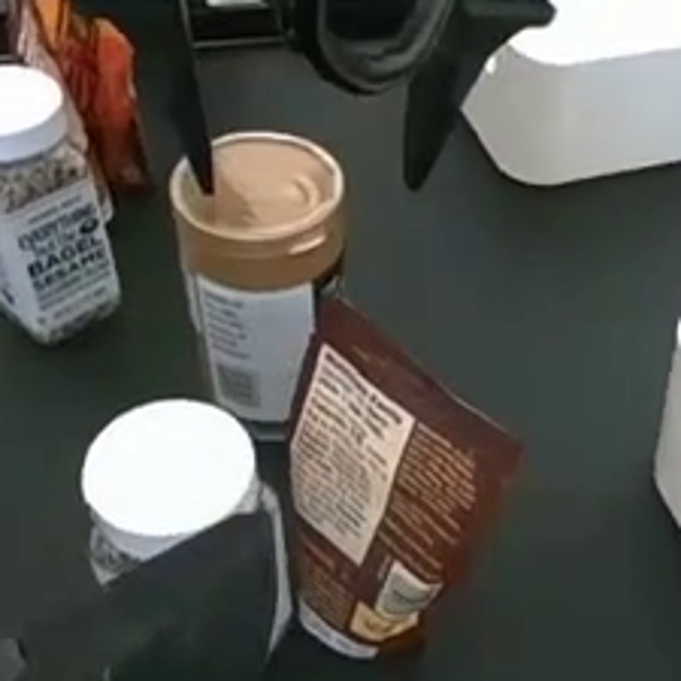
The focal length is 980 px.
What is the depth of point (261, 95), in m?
0.558
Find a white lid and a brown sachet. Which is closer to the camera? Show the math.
White lid: at (180, 494), depth: about 25.8 cm
Brown sachet: at (373, 522), depth: about 30.6 cm
Comparison: 25.8 < 30.6
Closer: white lid
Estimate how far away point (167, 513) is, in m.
0.254
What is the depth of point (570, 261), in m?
0.494
